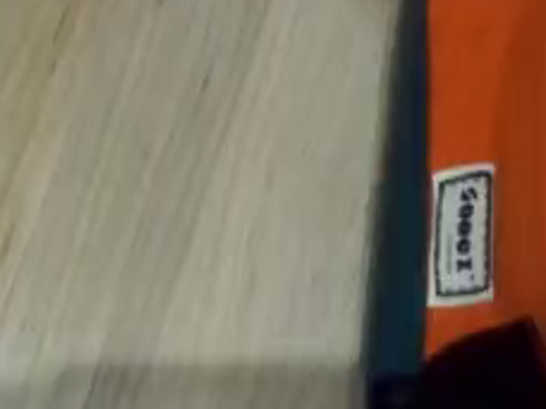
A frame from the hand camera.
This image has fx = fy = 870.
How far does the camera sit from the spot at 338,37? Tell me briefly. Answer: In this image, the depth of the spot at 338,37 is roughly 28.6 centimetres.
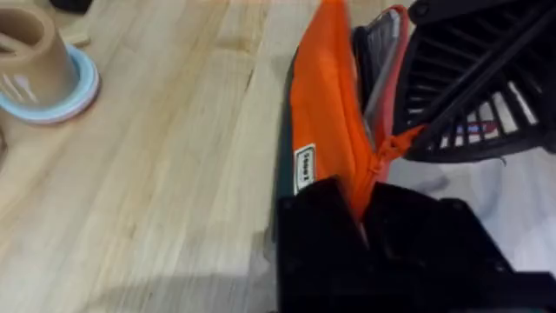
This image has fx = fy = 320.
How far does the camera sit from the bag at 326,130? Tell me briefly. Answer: In this image, the depth of the bag at 326,130 is roughly 20.9 centimetres.
